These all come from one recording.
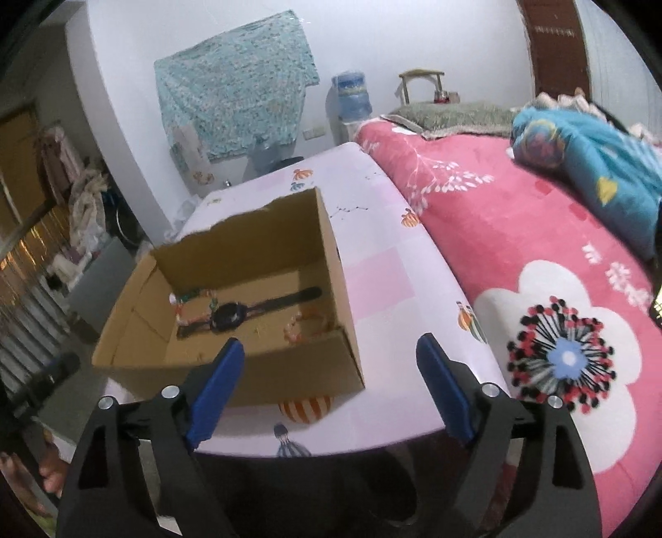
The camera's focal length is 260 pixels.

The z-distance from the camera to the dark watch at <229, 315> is 32.9 centimetres.
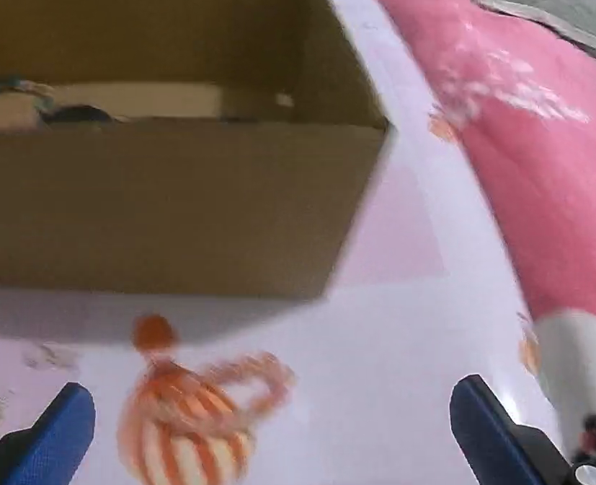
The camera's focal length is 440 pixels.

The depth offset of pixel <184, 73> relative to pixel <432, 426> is 15.1 centimetres.
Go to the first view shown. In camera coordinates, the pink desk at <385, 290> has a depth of 30.0 centimetres.
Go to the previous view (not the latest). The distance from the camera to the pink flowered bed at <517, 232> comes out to 26.5 centimetres.
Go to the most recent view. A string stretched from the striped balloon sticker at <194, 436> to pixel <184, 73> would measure 28.7 centimetres.
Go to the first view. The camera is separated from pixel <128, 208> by 167.2 centimetres.
